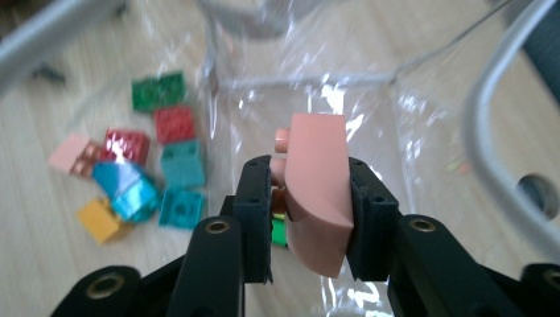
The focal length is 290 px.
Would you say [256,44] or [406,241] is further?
[256,44]

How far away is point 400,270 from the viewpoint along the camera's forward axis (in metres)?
0.070

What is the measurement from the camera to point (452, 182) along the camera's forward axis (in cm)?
29.5

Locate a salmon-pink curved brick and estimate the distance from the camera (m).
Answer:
(317, 192), 0.086 m

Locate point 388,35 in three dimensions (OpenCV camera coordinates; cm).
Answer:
(12.5, -14.1, 32.7)

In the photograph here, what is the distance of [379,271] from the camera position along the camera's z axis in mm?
77

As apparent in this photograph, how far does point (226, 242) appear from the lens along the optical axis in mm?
63

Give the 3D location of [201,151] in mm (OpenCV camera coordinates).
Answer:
(-71, -7, 263)

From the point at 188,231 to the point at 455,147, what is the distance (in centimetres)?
28.3

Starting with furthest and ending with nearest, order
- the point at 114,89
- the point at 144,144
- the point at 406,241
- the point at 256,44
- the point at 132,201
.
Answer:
the point at 256,44 > the point at 114,89 > the point at 144,144 > the point at 132,201 > the point at 406,241

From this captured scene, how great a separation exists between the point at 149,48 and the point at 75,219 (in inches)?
6.93

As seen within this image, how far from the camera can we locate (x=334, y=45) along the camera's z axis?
316 mm

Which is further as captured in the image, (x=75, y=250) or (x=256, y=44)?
(x=256, y=44)

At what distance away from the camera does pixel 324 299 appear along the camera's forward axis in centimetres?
25.3

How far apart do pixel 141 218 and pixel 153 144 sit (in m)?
0.070

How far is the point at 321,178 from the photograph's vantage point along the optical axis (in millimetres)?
90

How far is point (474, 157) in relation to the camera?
0.093 metres

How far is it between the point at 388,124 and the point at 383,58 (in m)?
0.078
